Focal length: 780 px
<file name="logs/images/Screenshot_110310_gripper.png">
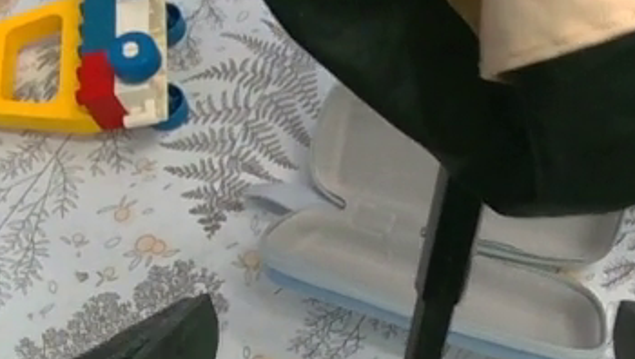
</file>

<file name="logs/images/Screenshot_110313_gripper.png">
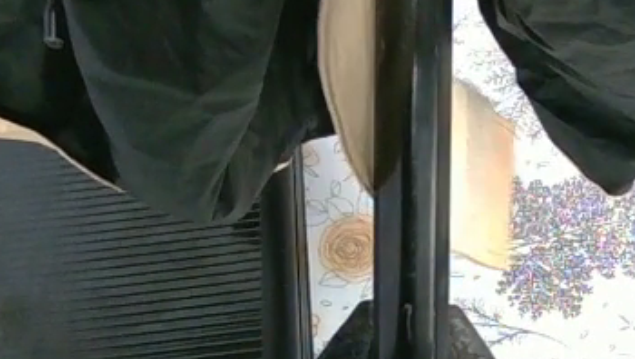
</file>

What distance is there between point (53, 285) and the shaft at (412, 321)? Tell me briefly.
Roughly 0.308 m in a straight line.
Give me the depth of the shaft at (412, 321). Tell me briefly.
Around 0.101 m.
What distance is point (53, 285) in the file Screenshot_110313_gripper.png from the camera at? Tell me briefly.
The depth is 0.377 m.
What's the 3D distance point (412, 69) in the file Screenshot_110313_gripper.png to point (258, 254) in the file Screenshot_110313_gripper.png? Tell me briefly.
About 0.278 m.
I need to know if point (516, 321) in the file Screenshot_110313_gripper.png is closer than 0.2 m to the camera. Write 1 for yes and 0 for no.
0
